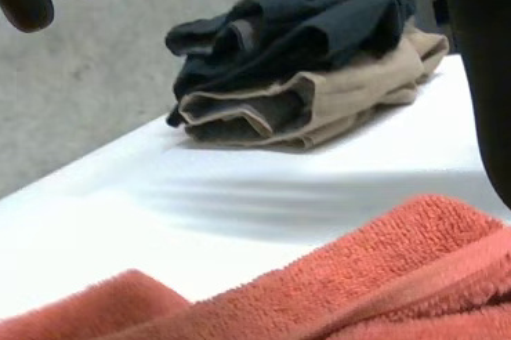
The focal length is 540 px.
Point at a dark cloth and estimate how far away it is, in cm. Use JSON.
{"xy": [312, 26], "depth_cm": 43.3}
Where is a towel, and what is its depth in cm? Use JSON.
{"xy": [310, 109], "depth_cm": 46.5}
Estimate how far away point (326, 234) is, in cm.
33.0
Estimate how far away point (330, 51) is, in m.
0.435
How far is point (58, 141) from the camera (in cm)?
71.9
